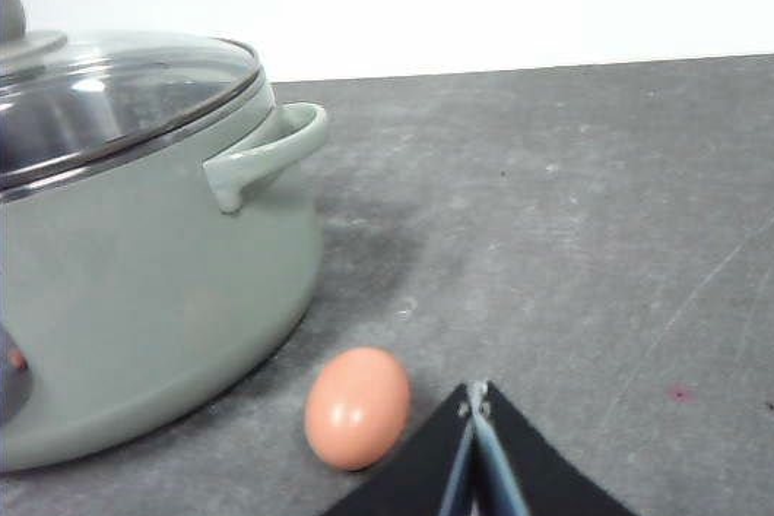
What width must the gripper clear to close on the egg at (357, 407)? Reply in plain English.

Width-wise, the egg at (357, 407) comes in at 44 mm.

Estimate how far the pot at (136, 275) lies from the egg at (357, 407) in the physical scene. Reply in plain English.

In the real scene, the egg at (357, 407) and the pot at (136, 275) are separated by 102 mm, point to point.

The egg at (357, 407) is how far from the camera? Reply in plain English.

Measured from the camera, the egg at (357, 407) is 268 mm away.

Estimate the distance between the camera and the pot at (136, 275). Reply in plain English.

Seen from the camera, the pot at (136, 275) lies at a depth of 265 mm.

